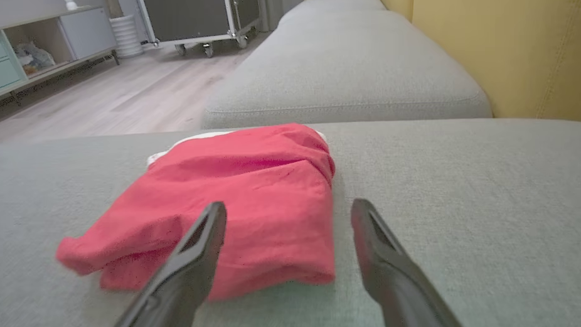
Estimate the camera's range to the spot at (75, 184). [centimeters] ~32.2 cm.
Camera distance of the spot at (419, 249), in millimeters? ~205 mm.
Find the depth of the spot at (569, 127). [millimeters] ~359 mm.
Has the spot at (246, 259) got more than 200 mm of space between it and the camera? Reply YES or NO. NO.
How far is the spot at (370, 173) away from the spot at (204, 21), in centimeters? ~263.3 cm.
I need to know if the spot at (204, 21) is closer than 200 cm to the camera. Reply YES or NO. NO.
